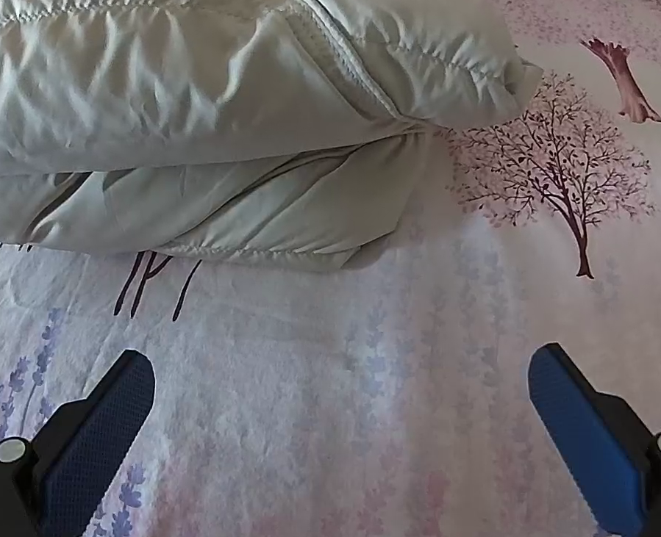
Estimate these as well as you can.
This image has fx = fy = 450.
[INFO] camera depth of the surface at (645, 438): 3 inches
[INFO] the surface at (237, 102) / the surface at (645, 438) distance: 5 inches
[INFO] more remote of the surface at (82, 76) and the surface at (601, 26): The surface at (601, 26)
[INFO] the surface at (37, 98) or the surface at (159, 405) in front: The surface at (37, 98)
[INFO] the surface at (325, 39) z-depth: 4 inches
